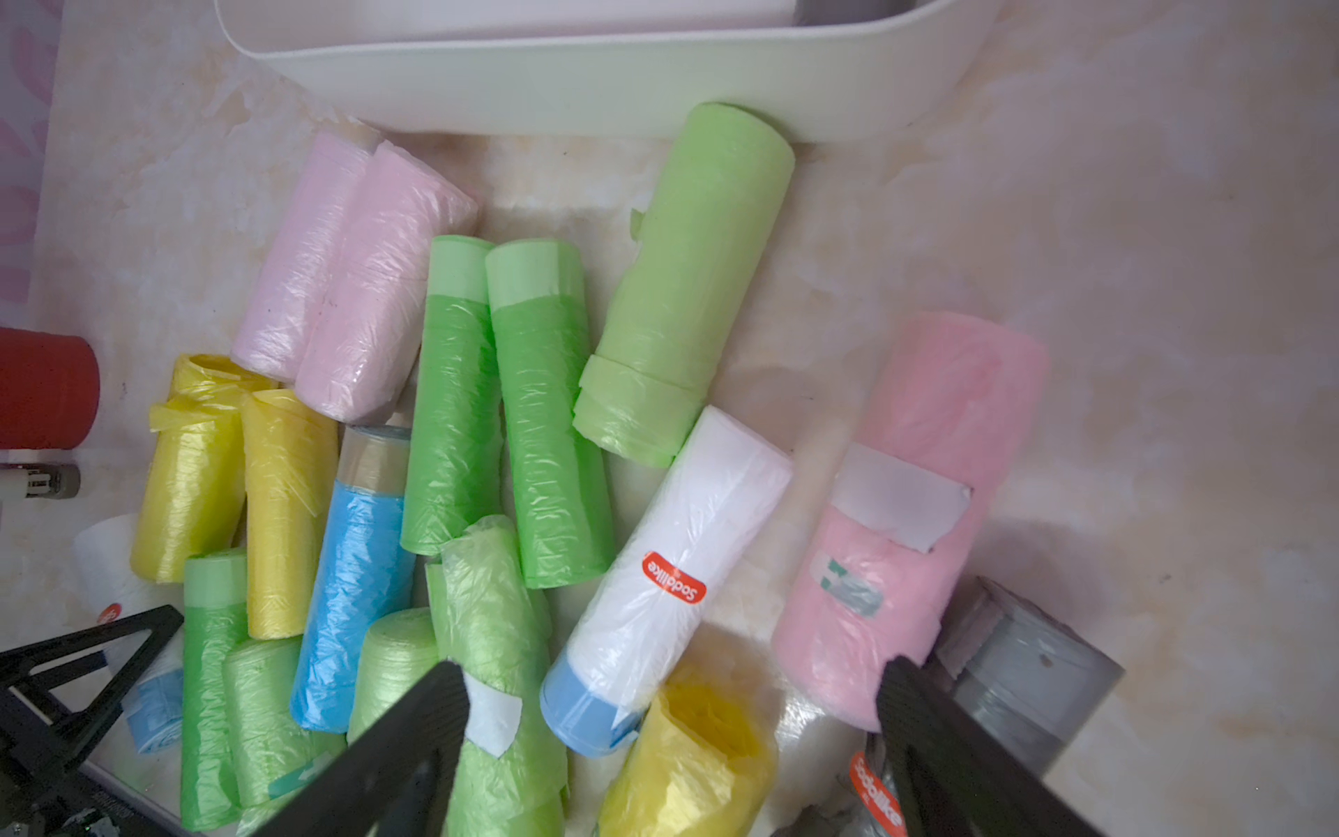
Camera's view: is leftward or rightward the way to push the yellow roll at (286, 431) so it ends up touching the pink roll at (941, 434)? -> rightward
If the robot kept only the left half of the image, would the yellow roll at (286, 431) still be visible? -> yes
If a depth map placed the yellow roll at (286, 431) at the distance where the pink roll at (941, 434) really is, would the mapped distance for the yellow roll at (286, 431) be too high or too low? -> too low
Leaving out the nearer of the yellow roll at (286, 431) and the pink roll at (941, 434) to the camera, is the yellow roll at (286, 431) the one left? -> yes
